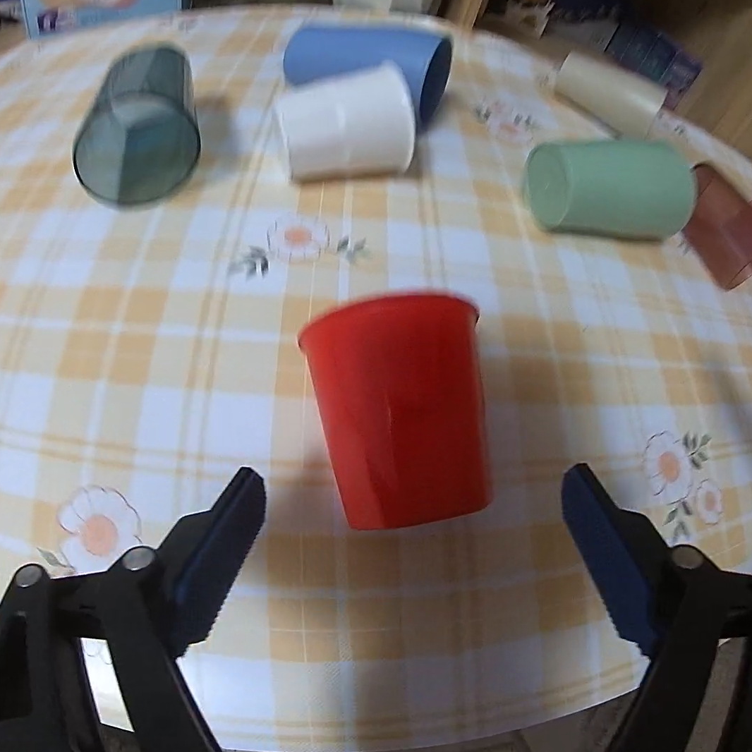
Operator: Let's figure out how wide the red cup is. (in centimetres)
Robot: My estimate is 5 cm.
Operator: Estimate the true distance between the red cup at (398,409) and the checked tablecloth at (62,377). (in centimetres)
Robot: About 15 cm.
